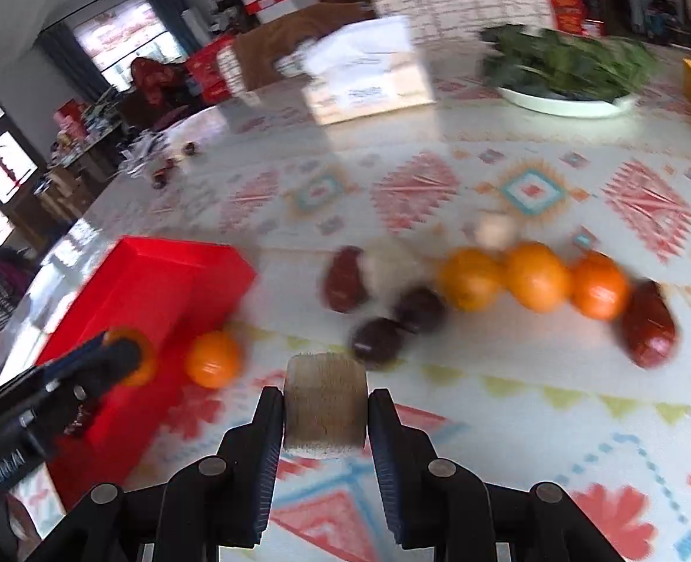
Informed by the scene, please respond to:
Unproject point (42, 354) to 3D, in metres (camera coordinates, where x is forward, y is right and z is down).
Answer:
(0.302, -0.348, 0.079)

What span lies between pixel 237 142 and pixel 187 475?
1.765 feet

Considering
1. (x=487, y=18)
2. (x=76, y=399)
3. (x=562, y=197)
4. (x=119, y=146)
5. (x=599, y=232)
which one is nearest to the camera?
(x=76, y=399)

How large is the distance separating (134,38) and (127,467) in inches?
275.51

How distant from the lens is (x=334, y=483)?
0.508 feet

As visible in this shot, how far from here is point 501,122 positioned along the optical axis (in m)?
0.297

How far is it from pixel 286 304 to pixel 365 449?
0.118 metres

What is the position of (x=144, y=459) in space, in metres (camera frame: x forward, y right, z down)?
(0.202, -0.139, 0.123)

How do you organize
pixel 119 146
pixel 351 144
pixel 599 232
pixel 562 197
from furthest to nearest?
1. pixel 119 146
2. pixel 351 144
3. pixel 562 197
4. pixel 599 232

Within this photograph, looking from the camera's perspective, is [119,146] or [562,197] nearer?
[562,197]

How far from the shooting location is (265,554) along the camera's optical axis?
0.454ft

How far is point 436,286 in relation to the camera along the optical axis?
18.8 cm

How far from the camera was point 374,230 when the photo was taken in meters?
0.261

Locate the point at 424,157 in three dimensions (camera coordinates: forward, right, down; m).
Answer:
(0.301, 0.070, -0.109)

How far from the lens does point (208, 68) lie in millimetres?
2382

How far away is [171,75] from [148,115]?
47.5 centimetres

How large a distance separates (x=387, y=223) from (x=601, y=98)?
23.4 cm

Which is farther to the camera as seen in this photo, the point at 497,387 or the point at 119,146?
the point at 119,146

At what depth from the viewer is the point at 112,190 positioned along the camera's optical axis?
73.3cm

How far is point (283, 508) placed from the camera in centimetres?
15.3

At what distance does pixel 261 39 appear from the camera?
0.823m

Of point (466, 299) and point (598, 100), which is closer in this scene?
point (466, 299)
